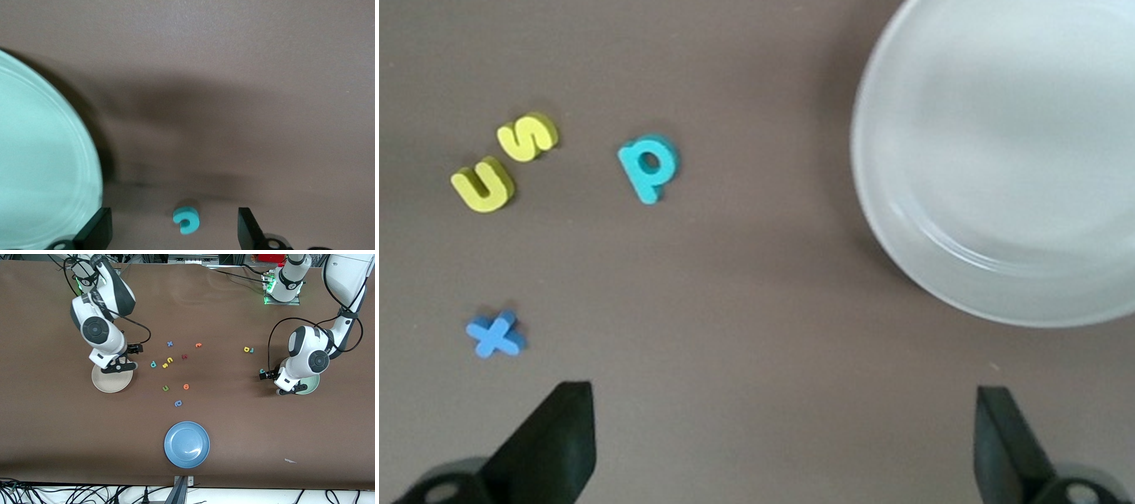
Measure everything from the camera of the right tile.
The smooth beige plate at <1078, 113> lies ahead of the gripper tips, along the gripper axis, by 151 millimetres.
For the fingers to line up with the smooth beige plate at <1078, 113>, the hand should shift 129 millimetres to the right.
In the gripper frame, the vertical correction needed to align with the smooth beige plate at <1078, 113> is 67 millimetres up.
